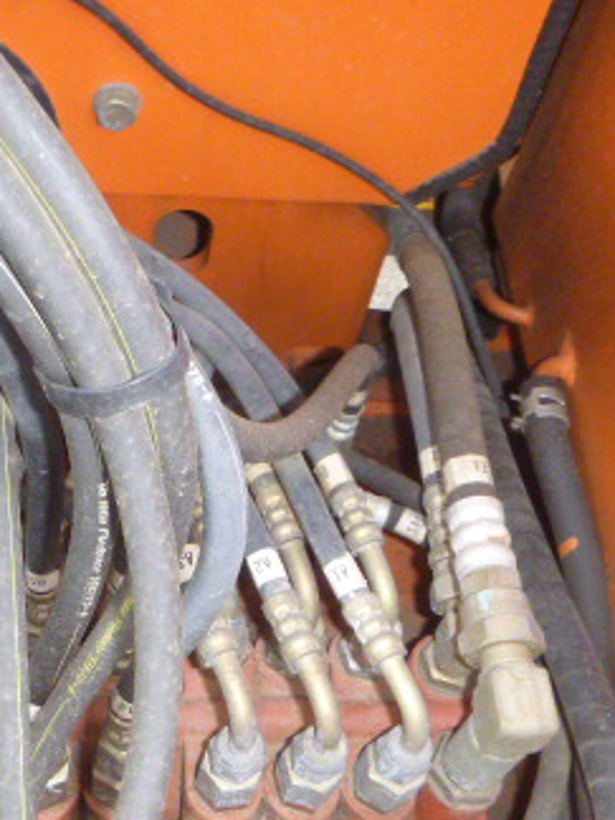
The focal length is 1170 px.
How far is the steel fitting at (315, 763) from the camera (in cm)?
47.5
